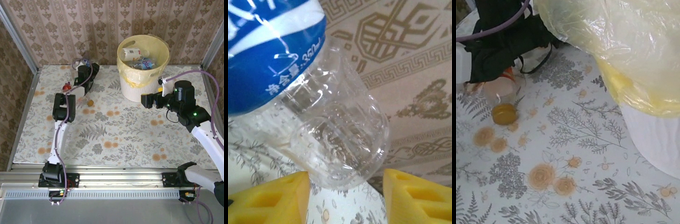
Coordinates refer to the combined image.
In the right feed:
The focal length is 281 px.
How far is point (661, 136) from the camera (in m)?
0.289
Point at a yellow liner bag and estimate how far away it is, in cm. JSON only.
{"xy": [653, 26], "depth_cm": 14.8}
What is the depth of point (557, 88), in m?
0.525
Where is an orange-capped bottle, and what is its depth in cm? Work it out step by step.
Location: (503, 105)
Opposite edges: (488, 102), (515, 94)
Size in the image = sqrt((515 - 488)^2 + (102 - 94)^2) = 28 px
Physical size ≈ 5.1 cm
Depth = focal length * physical size / size in the image = 281 * 5.1 / 28 = 51.2 cm
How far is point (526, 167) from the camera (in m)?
0.439
